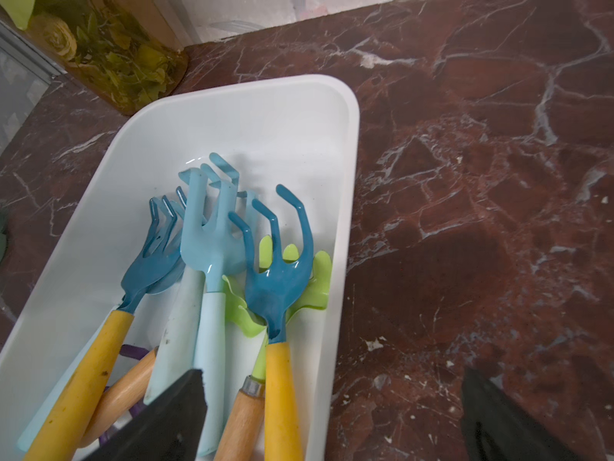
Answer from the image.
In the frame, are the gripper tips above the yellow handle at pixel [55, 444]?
Yes.
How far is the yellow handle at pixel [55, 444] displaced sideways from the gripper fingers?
Something like 18.1 centimeters to the left.
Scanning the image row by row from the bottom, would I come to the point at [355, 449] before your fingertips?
Yes.
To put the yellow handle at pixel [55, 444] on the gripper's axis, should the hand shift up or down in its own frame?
You'd move down.
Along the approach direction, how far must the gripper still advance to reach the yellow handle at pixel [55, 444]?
2.9 centimeters ahead.
